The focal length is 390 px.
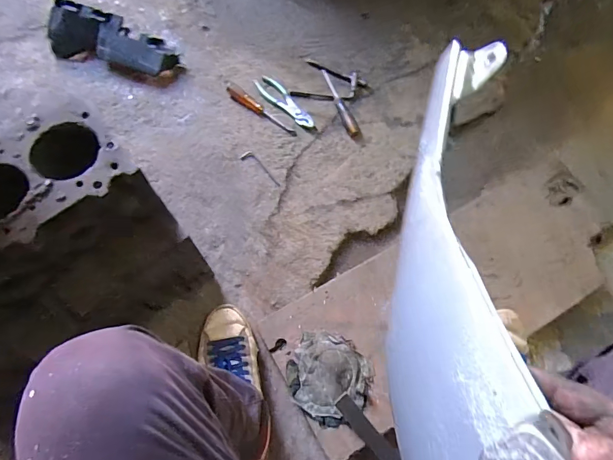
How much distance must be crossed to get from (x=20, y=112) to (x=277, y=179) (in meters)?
0.671

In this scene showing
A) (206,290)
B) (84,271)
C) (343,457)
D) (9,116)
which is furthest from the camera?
(9,116)

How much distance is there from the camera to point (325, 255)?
2.722 ft

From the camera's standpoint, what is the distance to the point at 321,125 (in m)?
0.975

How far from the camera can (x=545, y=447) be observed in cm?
12.8

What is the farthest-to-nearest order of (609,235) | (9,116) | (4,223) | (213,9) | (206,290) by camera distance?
(213,9) → (9,116) → (609,235) → (206,290) → (4,223)

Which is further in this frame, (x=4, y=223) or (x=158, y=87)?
(x=158, y=87)

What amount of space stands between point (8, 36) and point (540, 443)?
1400 millimetres

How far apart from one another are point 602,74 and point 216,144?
1.127 metres

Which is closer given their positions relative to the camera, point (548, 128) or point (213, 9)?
point (548, 128)

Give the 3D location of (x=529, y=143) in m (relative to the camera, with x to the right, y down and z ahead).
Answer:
(0.558, -0.215, 1.004)

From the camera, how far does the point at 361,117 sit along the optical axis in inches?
39.10

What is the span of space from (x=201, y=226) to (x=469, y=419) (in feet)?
2.261

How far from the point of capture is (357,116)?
999mm

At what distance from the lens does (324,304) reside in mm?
749

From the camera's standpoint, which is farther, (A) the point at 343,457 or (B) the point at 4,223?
(A) the point at 343,457

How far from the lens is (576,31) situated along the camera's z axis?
1.260 metres

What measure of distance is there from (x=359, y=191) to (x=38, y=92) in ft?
2.731

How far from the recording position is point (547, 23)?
1239 millimetres

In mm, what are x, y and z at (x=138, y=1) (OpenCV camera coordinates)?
(-470, -637, 1137)

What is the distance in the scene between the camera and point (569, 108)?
1058 millimetres

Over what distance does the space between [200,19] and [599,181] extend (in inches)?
43.92

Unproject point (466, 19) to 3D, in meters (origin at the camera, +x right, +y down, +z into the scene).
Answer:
(0.477, -0.626, 1.212)
